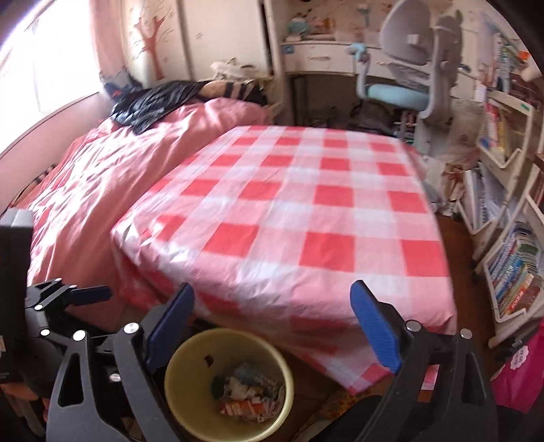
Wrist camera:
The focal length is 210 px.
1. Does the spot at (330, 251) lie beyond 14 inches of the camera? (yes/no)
No
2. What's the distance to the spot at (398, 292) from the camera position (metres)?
0.161 metres
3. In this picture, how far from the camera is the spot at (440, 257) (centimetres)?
17.6 centimetres
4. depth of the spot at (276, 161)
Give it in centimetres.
38.8 centimetres
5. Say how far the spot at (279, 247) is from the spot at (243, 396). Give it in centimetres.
41.9 centimetres
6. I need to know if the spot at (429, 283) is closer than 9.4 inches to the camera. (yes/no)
Yes
